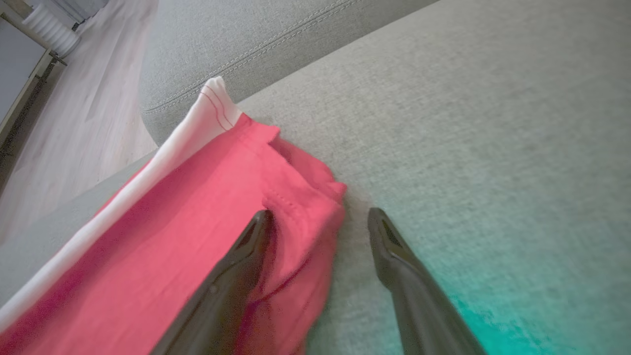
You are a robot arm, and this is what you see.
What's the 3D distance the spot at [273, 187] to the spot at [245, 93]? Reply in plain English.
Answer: As the crow flies, the spot at [273, 187] to the spot at [245, 93] is 24.7 centimeters.
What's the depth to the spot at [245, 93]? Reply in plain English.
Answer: As far as I can tell, the spot at [245, 93] is 30.8 centimeters from the camera.
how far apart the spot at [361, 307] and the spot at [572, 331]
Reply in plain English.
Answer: Measured in 3D, the distance from the spot at [361, 307] to the spot at [572, 331] is 6.1 centimeters.
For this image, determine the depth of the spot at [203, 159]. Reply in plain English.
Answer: Relative to the camera, the spot at [203, 159] sits at a depth of 14.7 centimeters.
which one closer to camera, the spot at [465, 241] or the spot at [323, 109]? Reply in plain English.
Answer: Looking at the spot at [465, 241] and the spot at [323, 109], the camera sits closer to the spot at [465, 241].
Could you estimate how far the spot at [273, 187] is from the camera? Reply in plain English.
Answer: The spot at [273, 187] has a depth from the camera of 10.8 centimeters.
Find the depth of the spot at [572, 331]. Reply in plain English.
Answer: From the lens, the spot at [572, 331] is about 6.5 centimeters away.
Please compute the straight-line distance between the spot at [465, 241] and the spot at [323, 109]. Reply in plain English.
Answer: The spot at [323, 109] lies at a distance from the spot at [465, 241] of about 10.1 centimeters.
